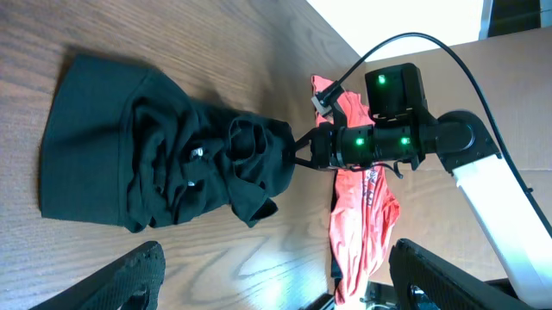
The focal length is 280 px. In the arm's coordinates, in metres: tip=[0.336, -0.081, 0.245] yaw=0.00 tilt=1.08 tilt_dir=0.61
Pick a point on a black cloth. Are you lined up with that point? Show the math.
Black cloth: pixel (125, 177)
Going straight down, the gripper lands at: (22, 205)
Gap right in the picture: about 0.072 m
Gap up in the picture: about 0.024 m
Picture right, in the arm's axes = (cos(yaw), sin(yaw)) = (cos(0.00), sin(0.00)) = (1.000, 0.000)
Picture up, in the arm's axes = (-sin(yaw), cos(yaw)) = (0.000, 1.000)
Move = gap right * picture right + gap up * picture up = 0.072 * (1.000, 0.000) + 0.024 * (0.000, 1.000) = (0.072, 0.024) m
New position = tip + move = (0.336, -0.081) + (0.072, 0.024) = (0.408, -0.057) m
Length of the move = sqrt(0.072^2 + 0.024^2) = 0.076 m
Lined up (within 0.02 m)? 0.076 >= 0.02, so no
